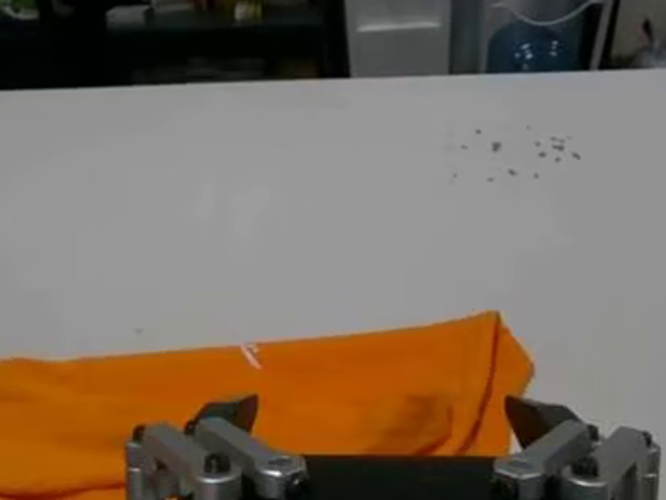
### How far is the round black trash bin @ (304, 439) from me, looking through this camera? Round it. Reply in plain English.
I don't see any round black trash bin in this image.

